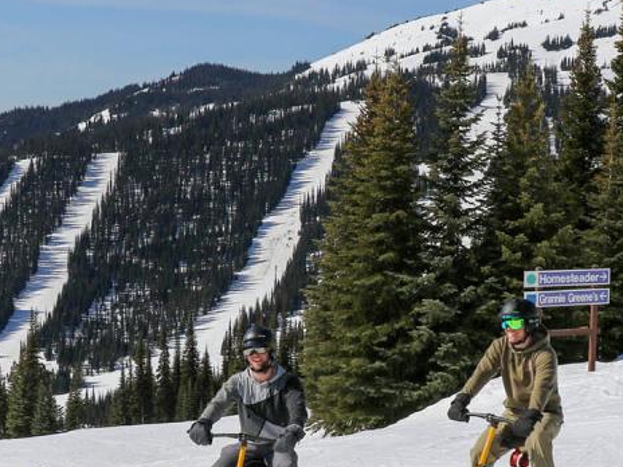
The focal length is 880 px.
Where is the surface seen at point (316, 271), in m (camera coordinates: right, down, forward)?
(0.24, 1.38, 31.61)

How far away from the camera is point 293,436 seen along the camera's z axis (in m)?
7.85

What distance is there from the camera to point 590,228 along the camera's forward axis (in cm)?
3340

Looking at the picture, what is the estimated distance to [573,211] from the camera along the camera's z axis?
33.7m

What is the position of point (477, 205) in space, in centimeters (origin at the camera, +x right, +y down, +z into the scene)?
(550, -92, 2884)

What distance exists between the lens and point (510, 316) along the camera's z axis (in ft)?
25.3

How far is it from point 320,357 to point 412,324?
3.15 metres

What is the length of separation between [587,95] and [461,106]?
9.93 m

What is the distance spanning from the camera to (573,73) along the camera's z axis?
3810 centimetres

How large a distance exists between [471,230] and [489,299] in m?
2.47

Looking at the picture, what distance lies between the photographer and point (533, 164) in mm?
29292

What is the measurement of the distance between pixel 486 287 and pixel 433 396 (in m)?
4.27

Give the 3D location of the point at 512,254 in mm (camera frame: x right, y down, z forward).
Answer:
(6478, 630, 27846)

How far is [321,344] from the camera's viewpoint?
27740 millimetres

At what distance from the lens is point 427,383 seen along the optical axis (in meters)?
25.6

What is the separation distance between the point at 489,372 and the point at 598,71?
104 feet

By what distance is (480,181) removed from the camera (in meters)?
28.8
